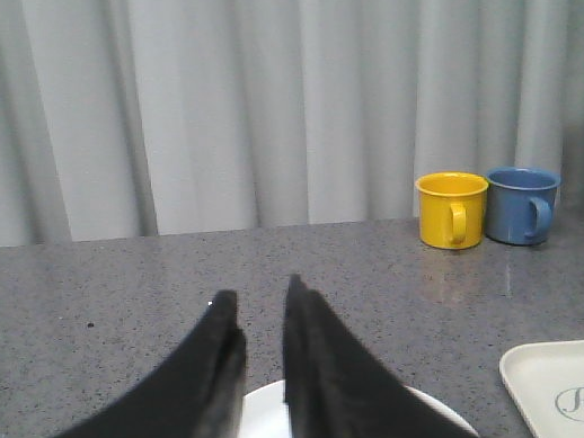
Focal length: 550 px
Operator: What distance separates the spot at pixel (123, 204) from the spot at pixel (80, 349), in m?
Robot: Roughly 0.258 meters.
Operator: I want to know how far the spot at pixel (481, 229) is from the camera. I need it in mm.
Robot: Roughly 637 millimeters.
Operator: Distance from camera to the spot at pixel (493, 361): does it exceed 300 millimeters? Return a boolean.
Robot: True
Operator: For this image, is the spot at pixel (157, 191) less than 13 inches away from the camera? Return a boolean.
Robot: False
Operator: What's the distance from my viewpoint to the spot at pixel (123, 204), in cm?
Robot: Roughly 71.5 centimeters.
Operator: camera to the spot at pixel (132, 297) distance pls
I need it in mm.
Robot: Roughly 580 millimeters.
